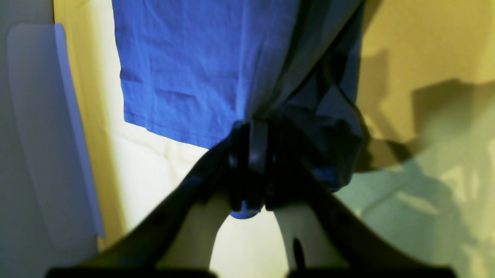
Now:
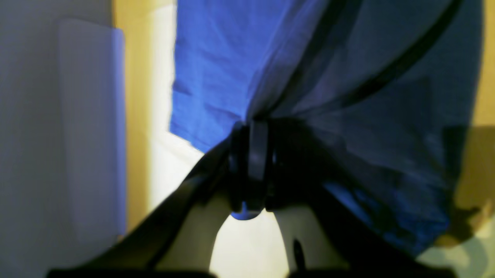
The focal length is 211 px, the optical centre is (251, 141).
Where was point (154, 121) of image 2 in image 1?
[111, 114]
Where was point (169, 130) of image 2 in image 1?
[126, 120]
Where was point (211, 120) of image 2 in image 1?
[164, 103]
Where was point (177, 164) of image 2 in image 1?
[140, 152]
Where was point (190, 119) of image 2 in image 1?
[144, 106]
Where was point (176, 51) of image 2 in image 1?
[120, 40]
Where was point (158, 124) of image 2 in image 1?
[115, 116]
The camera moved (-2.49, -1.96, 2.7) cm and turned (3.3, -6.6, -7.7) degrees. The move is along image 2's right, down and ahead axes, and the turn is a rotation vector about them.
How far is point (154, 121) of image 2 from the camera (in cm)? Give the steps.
In image 1: (111, 114)
Lens distortion: small
Corrected for the turn = (111, 114) rotated by (-3.3, 6.6, 7.7) degrees = (148, 112)
Parallax in y = 112 − 121 = -9 px, too small to triangulate
Depth by eye ≈ 36.2 cm
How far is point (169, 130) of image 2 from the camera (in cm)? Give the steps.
In image 1: (126, 120)
Lens distortion: small
Corrected for the turn = (126, 120) rotated by (-3.3, 6.6, 7.7) degrees = (160, 119)
Parallax in y = 119 − 130 = -11 px
Pixels from centre = 119 − 141 = -22 px
Depth = (focal length × move down − pixels from centre × move ahead) ÷ parallax = (211 × (-1.96) − (-22) × 2.7) ÷ (-11) = (-413.56 − (-59.4)) ÷ (-11) = -354.16 ÷ (-11) = 32.2 cm
